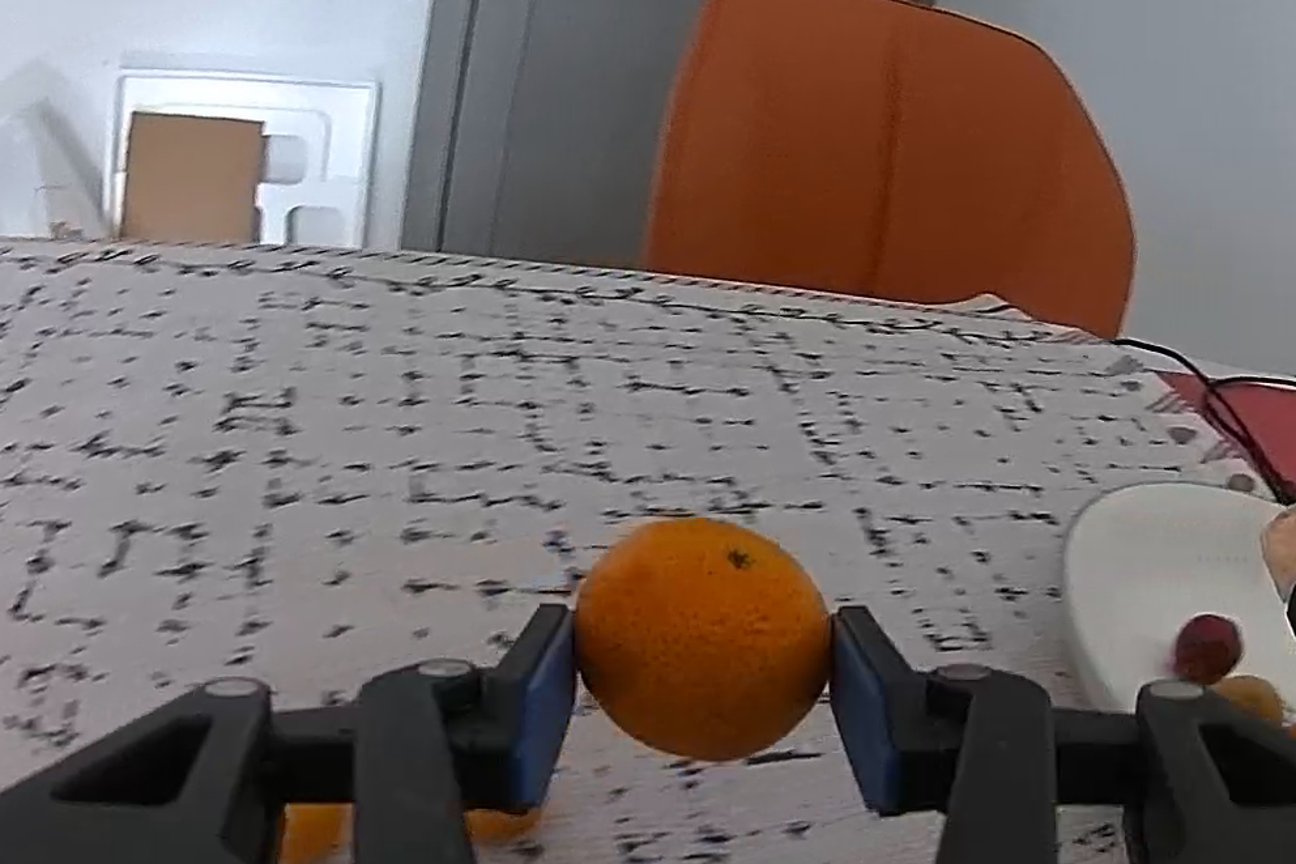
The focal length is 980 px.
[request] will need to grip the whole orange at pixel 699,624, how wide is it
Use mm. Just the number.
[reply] 35
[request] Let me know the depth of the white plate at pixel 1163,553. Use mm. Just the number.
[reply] 319
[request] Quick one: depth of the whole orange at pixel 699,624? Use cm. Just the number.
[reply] 12.8
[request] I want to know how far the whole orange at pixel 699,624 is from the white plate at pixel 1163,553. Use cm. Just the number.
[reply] 25.3
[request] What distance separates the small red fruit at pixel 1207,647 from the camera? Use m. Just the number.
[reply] 0.279
